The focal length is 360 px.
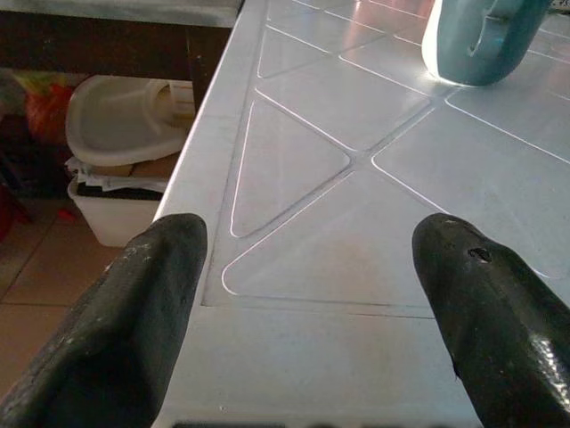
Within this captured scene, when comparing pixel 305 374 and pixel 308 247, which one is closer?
pixel 305 374

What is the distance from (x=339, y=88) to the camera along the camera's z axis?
0.846 ft

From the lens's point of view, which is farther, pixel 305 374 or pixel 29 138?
pixel 29 138

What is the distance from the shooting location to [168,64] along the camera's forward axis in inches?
17.83

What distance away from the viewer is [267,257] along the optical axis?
0.136 metres

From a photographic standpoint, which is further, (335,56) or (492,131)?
(335,56)

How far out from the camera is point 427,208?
166 mm

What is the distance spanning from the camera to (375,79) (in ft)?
0.906

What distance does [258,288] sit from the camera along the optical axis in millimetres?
125

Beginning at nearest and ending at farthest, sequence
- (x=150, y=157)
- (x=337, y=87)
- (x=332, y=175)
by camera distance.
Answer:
(x=332, y=175) < (x=337, y=87) < (x=150, y=157)

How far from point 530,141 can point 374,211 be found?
0.136 meters

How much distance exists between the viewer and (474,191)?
179 mm

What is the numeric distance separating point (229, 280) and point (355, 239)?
54 millimetres

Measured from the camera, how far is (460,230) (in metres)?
0.085

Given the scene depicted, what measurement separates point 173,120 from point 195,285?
942 mm

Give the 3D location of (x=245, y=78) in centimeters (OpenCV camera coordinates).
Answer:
(-3.0, -9.8, 25.9)

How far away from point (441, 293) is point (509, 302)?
0.86 inches

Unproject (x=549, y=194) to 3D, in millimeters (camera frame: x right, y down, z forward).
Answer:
(134, -10, 183)

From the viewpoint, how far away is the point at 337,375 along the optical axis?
0.104m

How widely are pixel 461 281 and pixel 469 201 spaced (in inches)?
4.41

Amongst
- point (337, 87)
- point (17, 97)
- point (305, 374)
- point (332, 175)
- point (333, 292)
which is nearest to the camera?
point (305, 374)

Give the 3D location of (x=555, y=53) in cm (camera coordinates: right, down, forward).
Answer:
(27.0, -16.2, 36.2)
